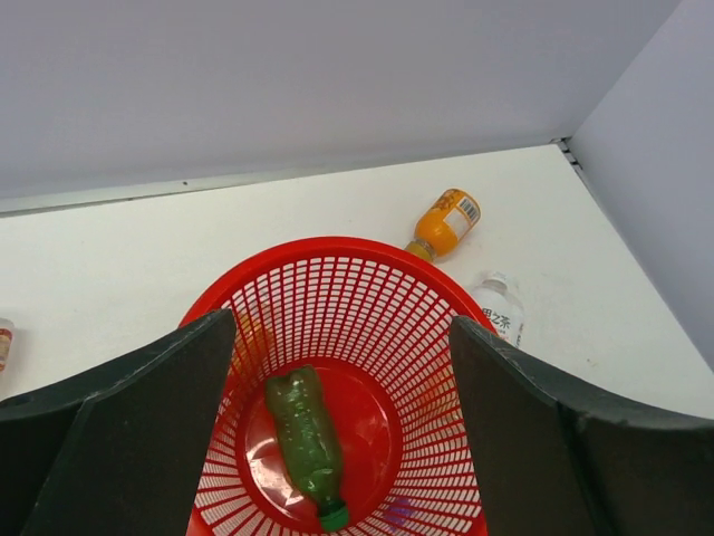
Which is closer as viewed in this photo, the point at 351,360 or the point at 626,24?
the point at 351,360

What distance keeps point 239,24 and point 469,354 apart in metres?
0.462

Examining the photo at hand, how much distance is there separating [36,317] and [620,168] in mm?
894

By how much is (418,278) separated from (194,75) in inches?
13.86

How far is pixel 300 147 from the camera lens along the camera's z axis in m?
0.648

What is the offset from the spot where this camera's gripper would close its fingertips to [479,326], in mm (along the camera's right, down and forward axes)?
(41, -1, -21)

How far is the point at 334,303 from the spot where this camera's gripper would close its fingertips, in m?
0.279

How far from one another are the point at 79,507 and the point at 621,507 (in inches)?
3.19

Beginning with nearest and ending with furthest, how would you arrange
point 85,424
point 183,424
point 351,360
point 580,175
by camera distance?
point 85,424
point 183,424
point 351,360
point 580,175

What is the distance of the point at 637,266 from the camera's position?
695mm

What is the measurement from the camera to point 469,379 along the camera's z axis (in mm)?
123

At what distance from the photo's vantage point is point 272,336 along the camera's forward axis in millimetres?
424

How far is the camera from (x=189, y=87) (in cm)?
50.5

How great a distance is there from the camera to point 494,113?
70.6cm

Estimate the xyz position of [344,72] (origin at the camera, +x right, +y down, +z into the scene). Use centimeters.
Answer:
(-1.3, -25.2, 54.8)

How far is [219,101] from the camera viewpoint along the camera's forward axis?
53.2 centimetres

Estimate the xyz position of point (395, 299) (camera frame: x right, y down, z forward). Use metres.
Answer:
(0.037, 0.024, 0.395)

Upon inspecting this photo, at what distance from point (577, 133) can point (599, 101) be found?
0.074 metres

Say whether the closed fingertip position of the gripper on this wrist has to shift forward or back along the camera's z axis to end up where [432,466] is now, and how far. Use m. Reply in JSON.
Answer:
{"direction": "forward", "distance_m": 0.250}

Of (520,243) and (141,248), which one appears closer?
(141,248)

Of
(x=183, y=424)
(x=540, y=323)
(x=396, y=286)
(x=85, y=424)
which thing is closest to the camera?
(x=85, y=424)

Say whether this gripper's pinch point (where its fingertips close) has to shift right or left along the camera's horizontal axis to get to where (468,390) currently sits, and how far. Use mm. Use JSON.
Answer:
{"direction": "right", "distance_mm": 37}

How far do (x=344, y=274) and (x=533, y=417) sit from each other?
1.051 feet

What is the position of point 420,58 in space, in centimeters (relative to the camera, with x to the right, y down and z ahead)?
(8.4, -27.6, 56.3)

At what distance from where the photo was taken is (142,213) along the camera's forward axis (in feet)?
1.899

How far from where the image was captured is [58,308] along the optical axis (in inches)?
19.70

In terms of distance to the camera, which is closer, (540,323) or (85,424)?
(85,424)
